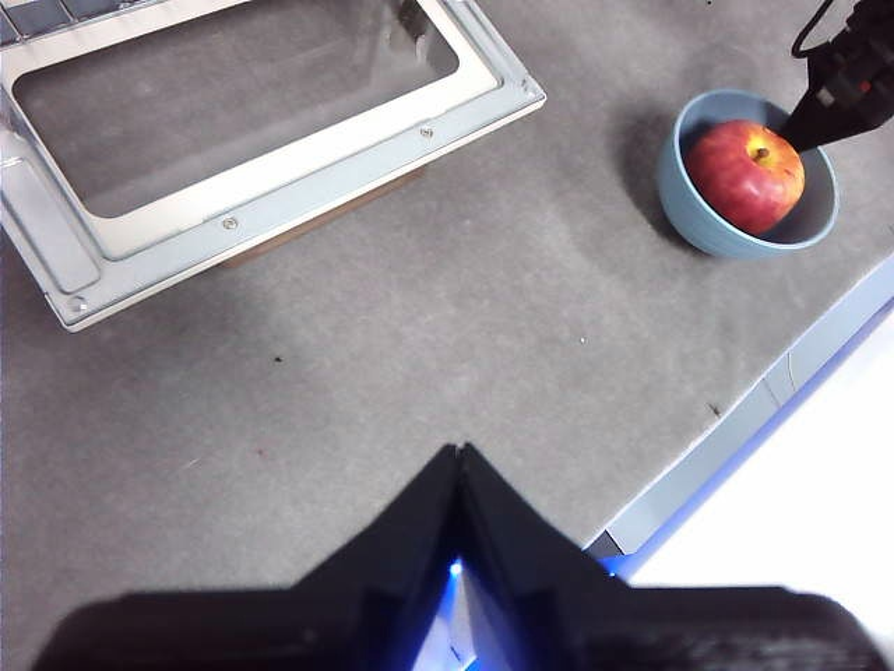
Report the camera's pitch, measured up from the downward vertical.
23 degrees

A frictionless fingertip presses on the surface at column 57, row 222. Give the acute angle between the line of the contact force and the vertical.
2 degrees

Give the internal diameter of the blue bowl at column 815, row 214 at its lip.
4.3 inches

